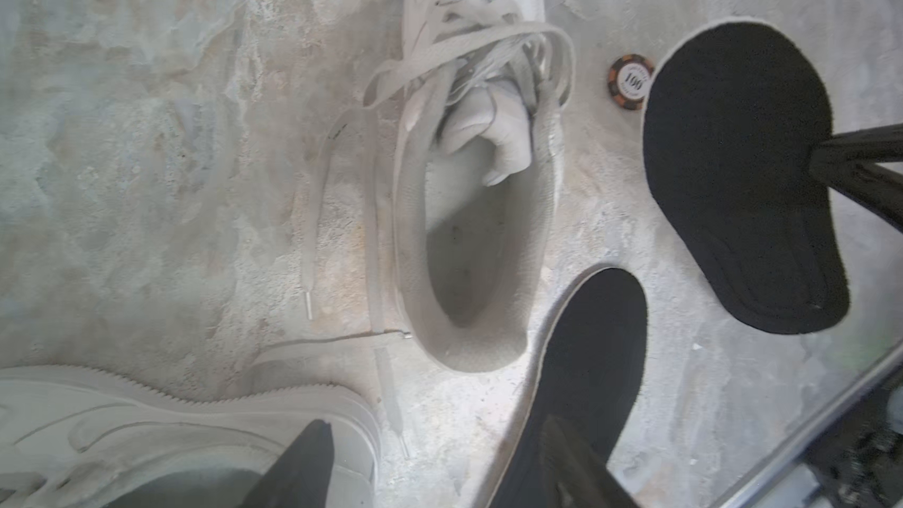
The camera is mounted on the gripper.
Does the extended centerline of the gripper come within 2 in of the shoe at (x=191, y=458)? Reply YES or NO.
NO
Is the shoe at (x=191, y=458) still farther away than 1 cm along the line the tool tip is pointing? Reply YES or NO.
YES
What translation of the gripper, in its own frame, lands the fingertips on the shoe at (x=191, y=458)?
left by 4.3 in, then down by 2.6 in, then forward by 1.3 in
